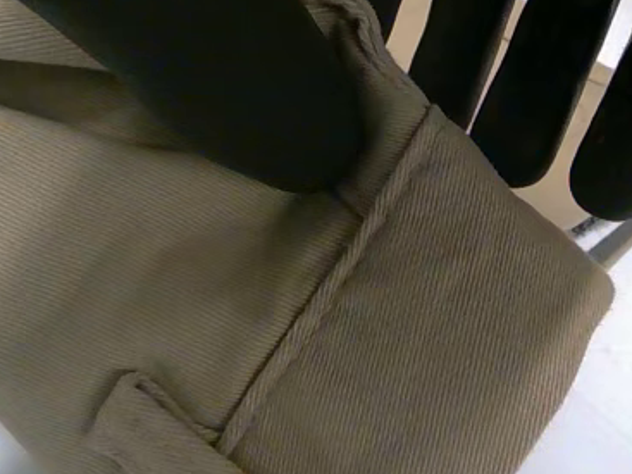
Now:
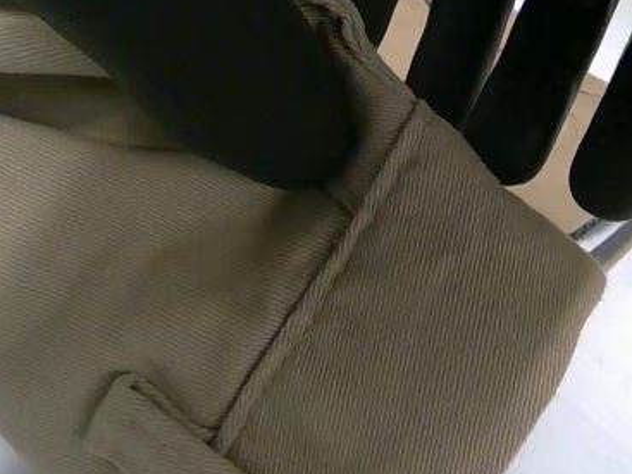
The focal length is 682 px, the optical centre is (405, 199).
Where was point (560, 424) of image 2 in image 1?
[569, 416]
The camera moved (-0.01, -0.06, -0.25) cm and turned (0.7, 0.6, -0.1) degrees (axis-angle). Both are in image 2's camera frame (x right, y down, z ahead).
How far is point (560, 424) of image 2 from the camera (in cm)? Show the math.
In image 1: (569, 416)
Lens distortion: small
Corrected for the turn = (569, 416) rotated by (-0.7, -0.6, 0.1) degrees = (562, 425)
Shift in x = 562 - 560 = 2 px, too small to triangulate
Depth by eye ≈ 21.1 cm
